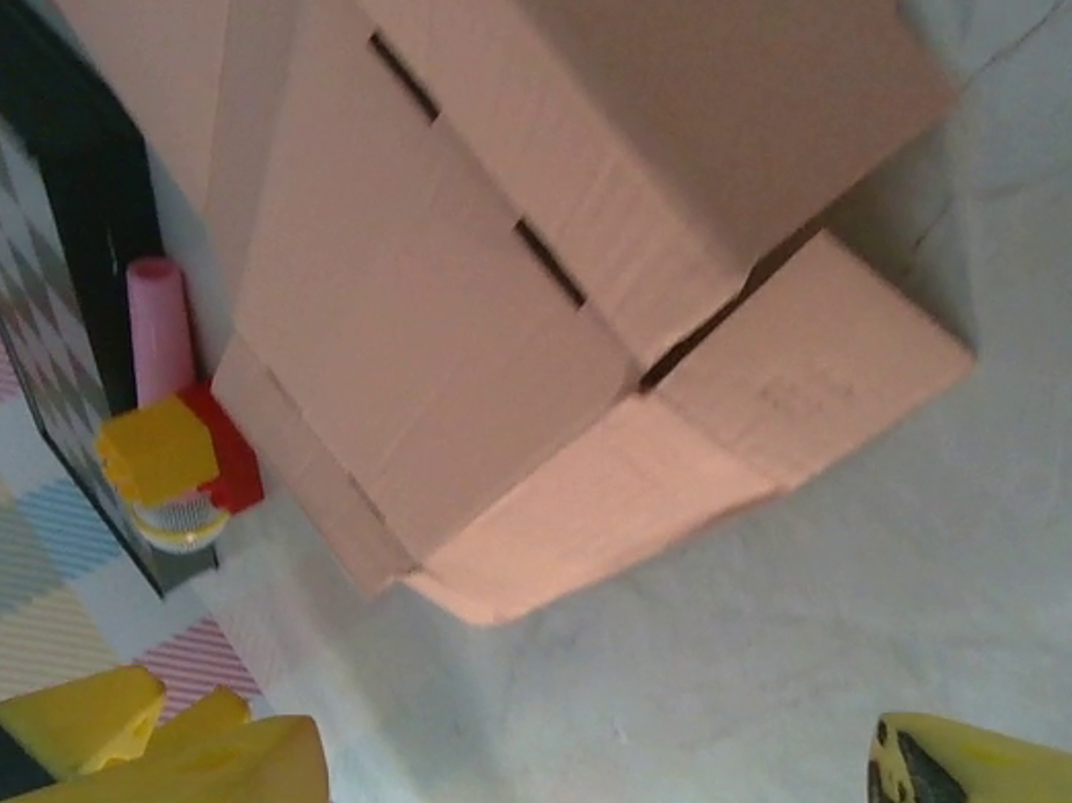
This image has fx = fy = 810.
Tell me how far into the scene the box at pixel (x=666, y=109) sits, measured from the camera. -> 11.3 cm
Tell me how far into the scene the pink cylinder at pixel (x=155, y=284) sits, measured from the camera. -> 35.2 cm
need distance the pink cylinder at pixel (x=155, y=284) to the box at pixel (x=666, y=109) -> 31.3 cm
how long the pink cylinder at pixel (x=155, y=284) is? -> 6.8 cm
